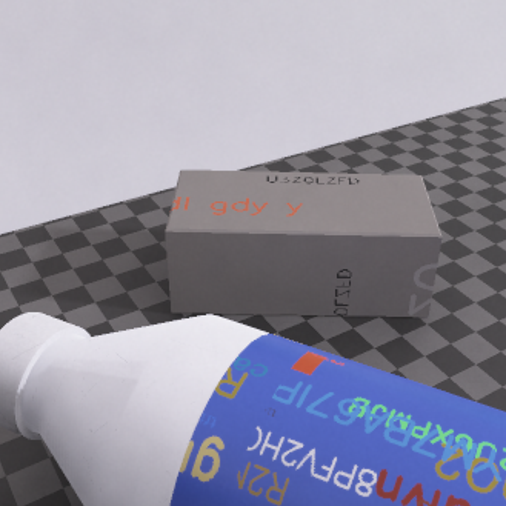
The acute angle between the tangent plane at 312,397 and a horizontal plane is 3°.
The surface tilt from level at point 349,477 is 28°.
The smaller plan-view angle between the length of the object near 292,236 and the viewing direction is 88°.
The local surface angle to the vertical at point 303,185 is 90°.
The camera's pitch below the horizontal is 35°.
